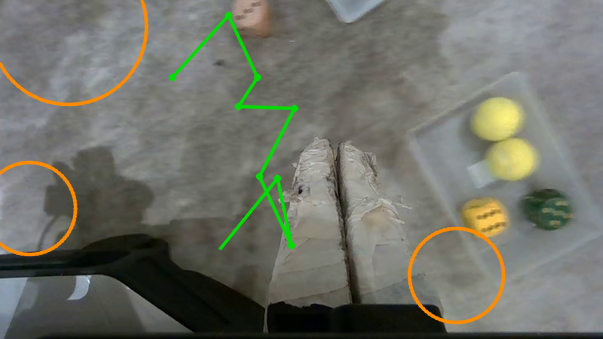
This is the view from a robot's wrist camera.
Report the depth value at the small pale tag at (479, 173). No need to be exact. Roughly 524 mm from the viewpoint.
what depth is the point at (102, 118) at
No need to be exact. 566 mm.
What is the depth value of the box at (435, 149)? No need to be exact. Looks like 527 mm.
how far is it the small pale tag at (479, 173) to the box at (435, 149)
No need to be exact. I get 82 mm.
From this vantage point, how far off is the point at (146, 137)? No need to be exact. I'd say 563 mm.
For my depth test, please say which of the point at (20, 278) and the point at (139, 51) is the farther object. The point at (139, 51) is more distant.
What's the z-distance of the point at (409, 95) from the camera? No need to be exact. It's about 525 mm away.
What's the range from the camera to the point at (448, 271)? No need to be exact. Somewhere near 541 mm.
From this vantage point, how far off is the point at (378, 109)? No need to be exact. It's about 530 mm away.
